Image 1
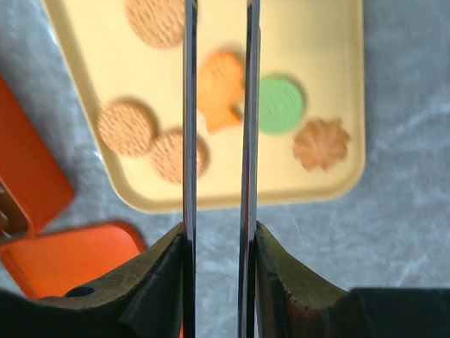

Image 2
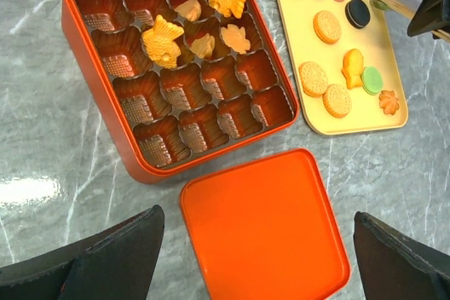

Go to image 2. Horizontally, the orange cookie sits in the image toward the right.
